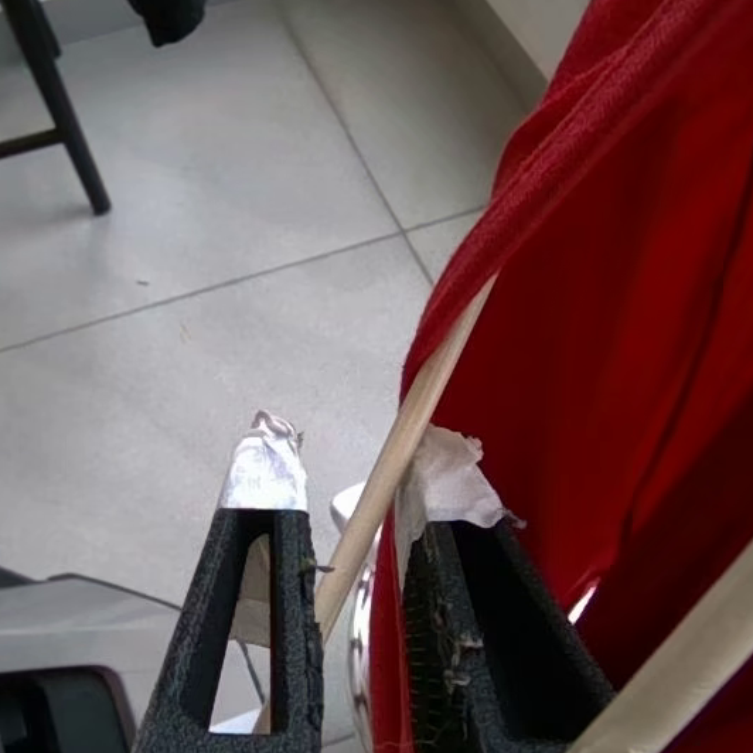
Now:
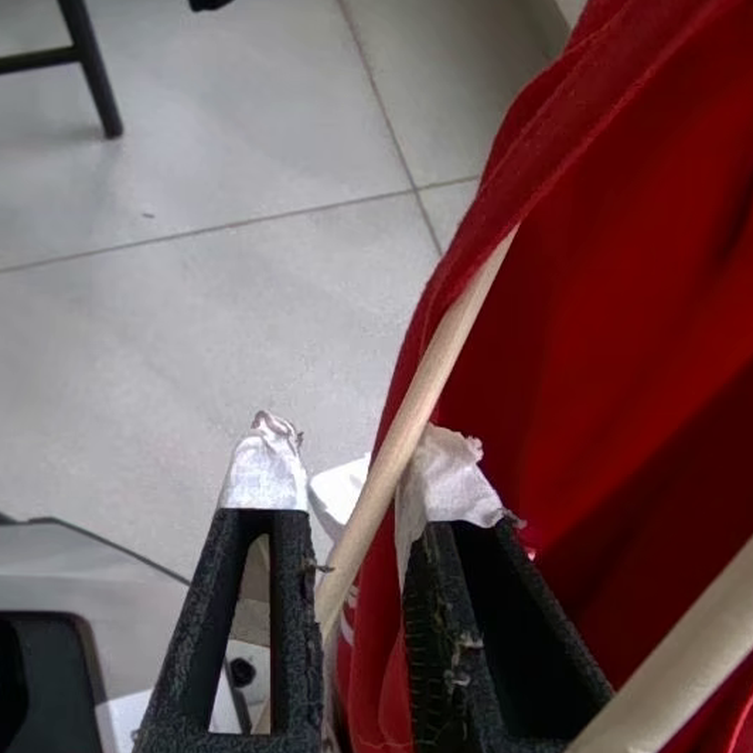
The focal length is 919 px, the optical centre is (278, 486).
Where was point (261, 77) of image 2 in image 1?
[240, 143]
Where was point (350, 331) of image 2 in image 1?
[354, 372]
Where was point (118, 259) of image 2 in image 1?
[116, 327]
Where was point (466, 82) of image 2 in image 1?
[442, 128]
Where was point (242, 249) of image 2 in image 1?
[238, 305]
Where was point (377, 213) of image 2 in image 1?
[367, 257]
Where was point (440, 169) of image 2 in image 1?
[426, 210]
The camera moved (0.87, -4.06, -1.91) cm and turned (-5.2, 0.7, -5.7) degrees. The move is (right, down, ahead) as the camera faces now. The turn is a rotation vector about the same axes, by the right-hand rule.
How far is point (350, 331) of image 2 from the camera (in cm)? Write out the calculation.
Match in image 1: (354, 372)
Lens distortion: small
With the camera's turn undone = (354, 372) rotated by (5.2, -0.7, 5.7) degrees = (359, 294)
Parallax in y = 294 - 331 = -37 px
Pixels from centre = 294 - 486 = -192 px
Depth = (focal length * move down - pixels from centre * move ahead) / parallax = (919 * (-4.06) - (-192) * (-1.91)) / (-37) = (-3731.14 - 366.72) / (-37) = -4097.86 / (-37) = 110.8 cm
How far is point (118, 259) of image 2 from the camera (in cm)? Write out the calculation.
Match in image 1: (116, 327)
Lens distortion: small
With the camera's turn undone = (116, 327) rotated by (5.2, -0.7, 5.7) degrees = (122, 223)
Parallax in y = 223 - 259 = -36 px
Pixels from centre = 223 - 486 = -263 px
Depth = (focal length * move down - pixels from centre * move ahead) / parallax = (919 * (-4.06) - (-263) * (-1.91)) / (-36) = (-3731.14 - 502.33) / (-36) = -4233.47 / (-36) = 117.6 cm
